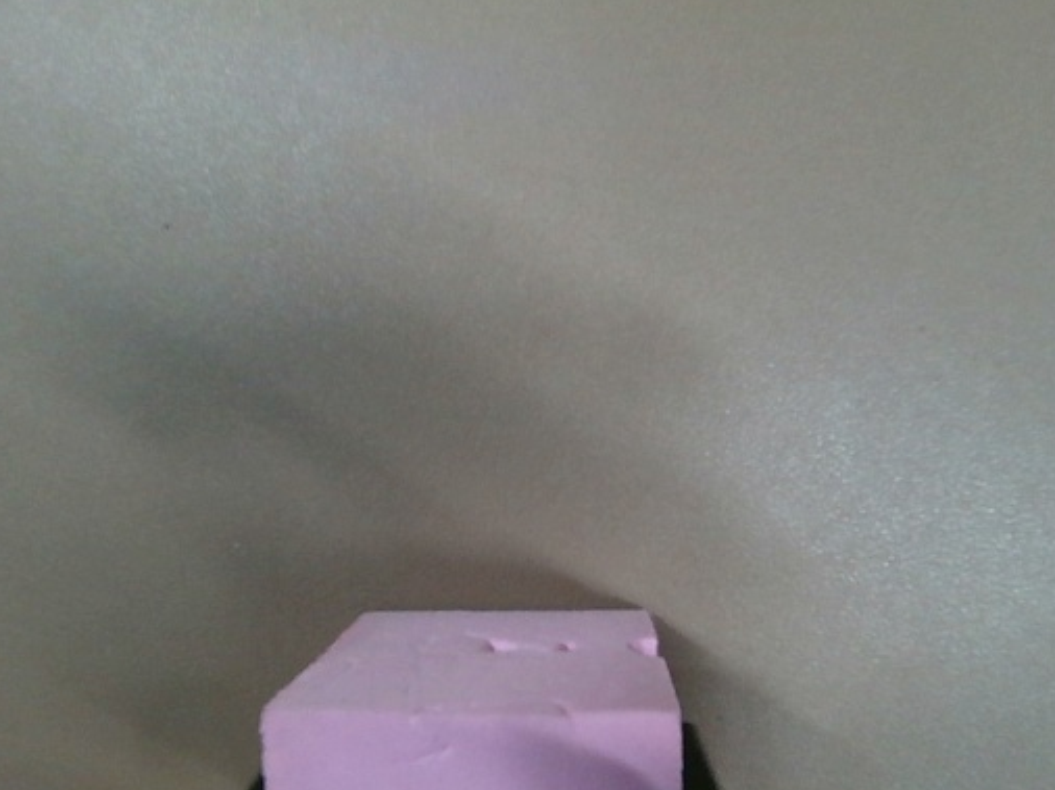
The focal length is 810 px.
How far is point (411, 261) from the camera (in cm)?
17.1
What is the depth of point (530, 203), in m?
0.168
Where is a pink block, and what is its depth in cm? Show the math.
Pixel: (474, 768)
Endpoints: (265, 783), (680, 783)
Apparent span = 680 - 265 = 415 px
True span ≈ 6.1 cm
Depth = focal length × true span / apparent span = 810 × 6.1 / 415 = 11.9 cm
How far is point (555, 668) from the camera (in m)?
0.136
